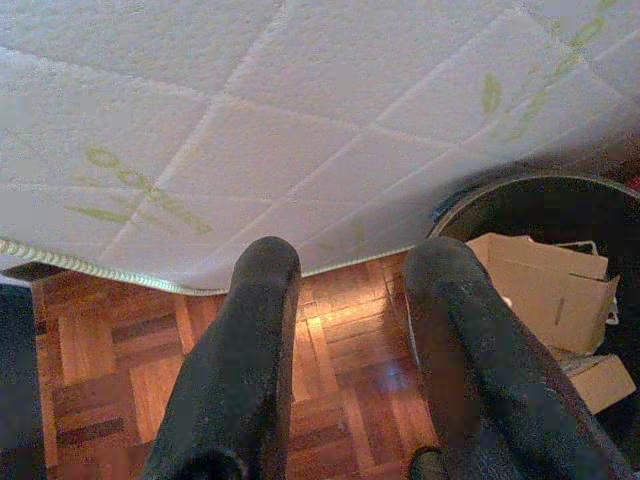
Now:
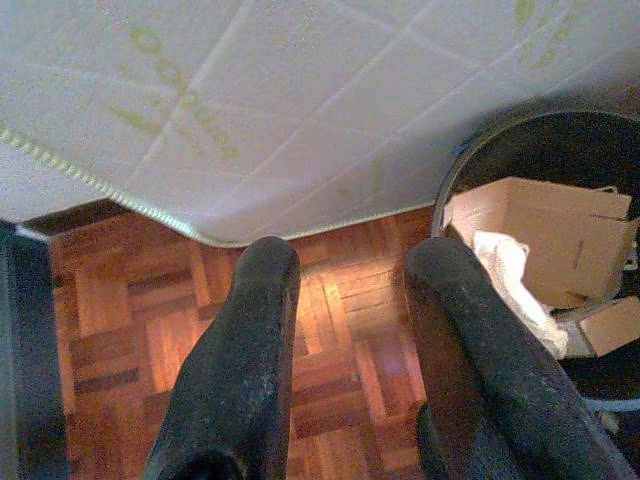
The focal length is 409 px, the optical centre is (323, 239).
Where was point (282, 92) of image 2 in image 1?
[250, 182]
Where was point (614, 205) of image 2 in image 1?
[592, 265]
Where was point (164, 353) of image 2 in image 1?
[149, 401]
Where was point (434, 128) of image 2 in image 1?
[410, 194]
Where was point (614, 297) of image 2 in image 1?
[598, 352]
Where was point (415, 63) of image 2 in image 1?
[385, 149]
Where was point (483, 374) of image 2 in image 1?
on the gripper
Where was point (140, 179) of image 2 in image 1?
[113, 256]
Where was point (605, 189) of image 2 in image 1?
[584, 246]
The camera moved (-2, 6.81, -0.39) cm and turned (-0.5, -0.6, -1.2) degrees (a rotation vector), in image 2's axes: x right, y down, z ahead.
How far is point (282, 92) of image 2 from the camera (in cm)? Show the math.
Same point in image 1: (250, 182)
Lens distortion: small
With the camera's turn undone = (250, 182) rotated by (0.5, 0.6, 1.2) degrees = (256, 177)
Shift in y = 177 - 92 = 85 px
Pixels from centre = 177 - 239 = -62 px
Depth = (focal length * move down - pixels from centre * move ahead) / shift = (409 * 6.81 - (-62) * (-0.39)) / 85 = (2785.29 - 24.18) / 85 = 2761.11 / 85 = 32.5 cm
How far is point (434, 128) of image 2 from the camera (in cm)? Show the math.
Same point in image 1: (410, 194)
Lens distortion: small
With the camera's turn undone = (410, 194) rotated by (0.5, 0.6, 1.2) degrees = (416, 192)
Shift in y = 192 - 128 = 64 px
Pixels from centre = 192 - 239 = -47 px
Depth = (focal length * move down - pixels from centre * move ahead) / shift = (409 * 6.81 - (-47) * (-0.39)) / 64 = (2785.29 - 18.33) / 64 = 2766.96 / 64 = 43.2 cm
